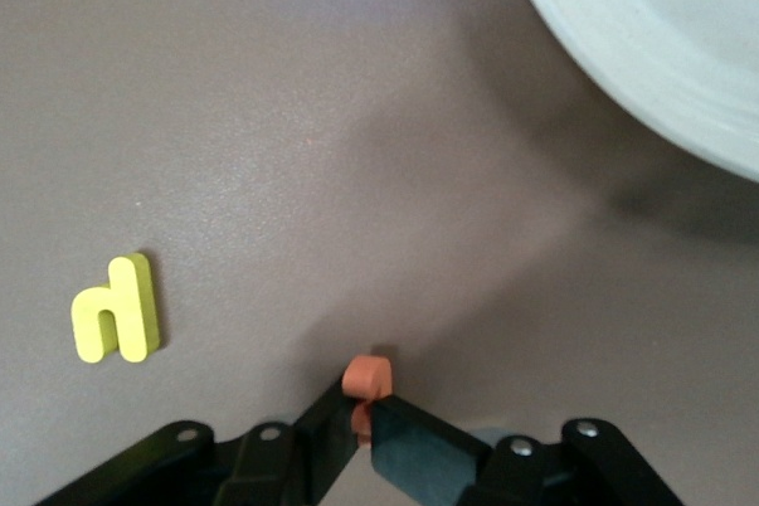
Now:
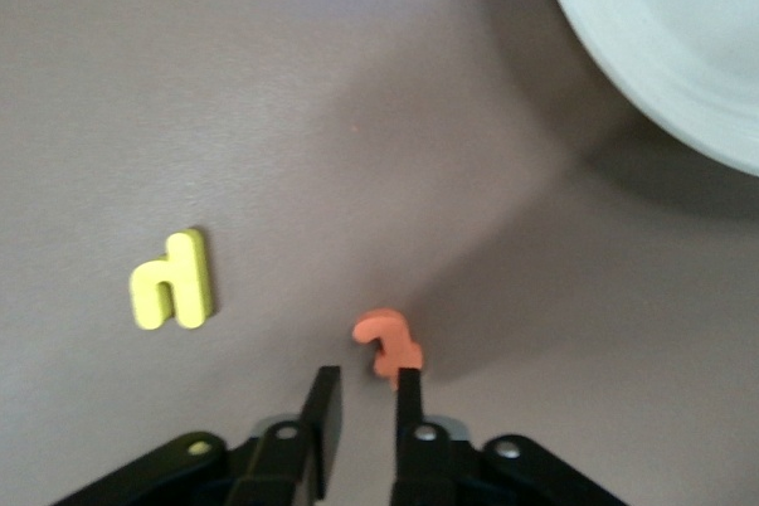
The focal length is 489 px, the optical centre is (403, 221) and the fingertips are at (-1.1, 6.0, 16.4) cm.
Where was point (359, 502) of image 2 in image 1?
out of view
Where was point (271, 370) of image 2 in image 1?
[226, 411]
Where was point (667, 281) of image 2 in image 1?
[681, 319]
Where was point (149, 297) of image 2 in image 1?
[90, 327]
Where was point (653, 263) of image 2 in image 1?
[664, 299]
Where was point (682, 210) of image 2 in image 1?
[696, 236]
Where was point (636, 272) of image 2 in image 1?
[644, 309]
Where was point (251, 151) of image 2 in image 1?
[208, 170]
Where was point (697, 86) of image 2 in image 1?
[705, 86]
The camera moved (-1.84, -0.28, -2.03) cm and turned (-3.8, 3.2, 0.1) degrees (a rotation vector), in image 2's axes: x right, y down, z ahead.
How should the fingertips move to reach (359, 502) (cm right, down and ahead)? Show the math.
In image 1: out of view, so can't triangulate
Depth ≈ 18.8 cm
Right of the camera ≈ -1.7 cm
Down from the camera ≈ 11.0 cm
Offset = (right, down, depth) - fingertips = (-1.7, 11.0, 18.8) - (-1.1, 6.0, 16.4) = (-0.6, 5.0, 2.4) cm
If I closed now, would that point be between the fingertips? no
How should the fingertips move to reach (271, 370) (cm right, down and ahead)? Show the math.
In image 1: (226, 411)
Lens distortion: small
Corrected for the turn = (226, 411) rotated by (3.8, -3.2, -0.1) degrees = (199, 379)
Disparity in x = 199 - 271 = -72 px
Pixels from centre = 199 - 403 = -204 px
Depth = (focal length * move right - pixels from centre * move ahead) / disparity = (489 * (-1.84) - (-204) * (-2.03)) / (-72) = (-899.76 - 414.12) / (-72) = -1313.88 / (-72) = 18.2 cm
Right of the camera = (x - centre x) * depth / focal length = (271 - 403) * 18.2 / 489 = -4.9 cm
Down from the camera = (y - centre y) * depth / focal length = (370 - 221) * 18.2 / 489 = 5.5 cm
Offset = (right, down, depth) - fingertips = (-4.9, 5.5, 18.2) - (-1.1, 6.0, 16.4) = (-3.8, -0.5, 1.8) cm
If I closed now, would that point be between the fingertips? no
